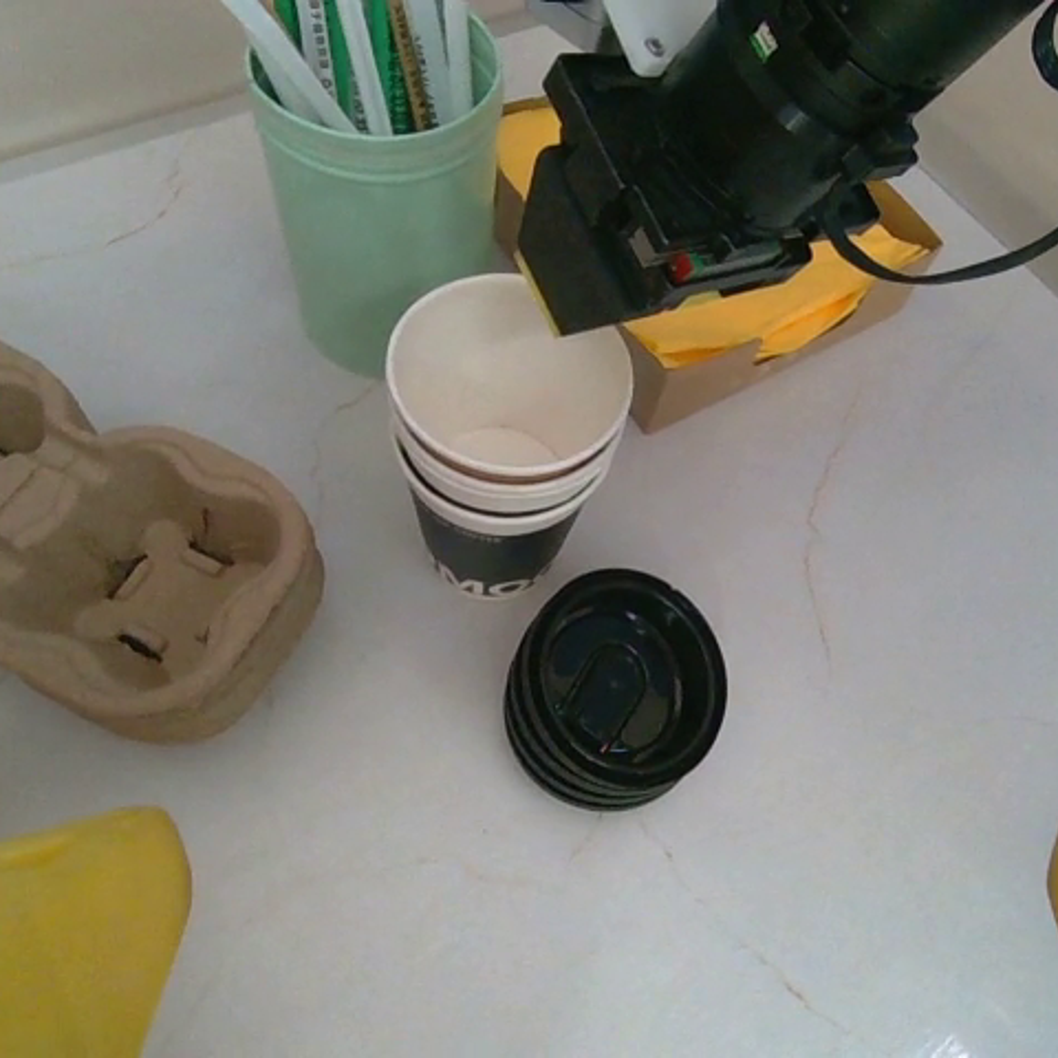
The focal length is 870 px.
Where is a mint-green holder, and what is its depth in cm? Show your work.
Pixel: (384, 214)
Endpoints: (280, 222), (495, 183)
Apparent span = sqrt((495 - 280)^2 + (222 - 183)^2) = 219 px
Real span: about 10.0 cm
Depth = focal length * real span / apparent span = 870 * 10.0 / 219 = 39.7 cm
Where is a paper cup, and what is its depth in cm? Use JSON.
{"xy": [510, 402], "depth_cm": 36.9}
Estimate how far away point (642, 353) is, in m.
0.442
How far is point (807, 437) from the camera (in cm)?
49.7
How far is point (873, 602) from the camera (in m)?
0.454
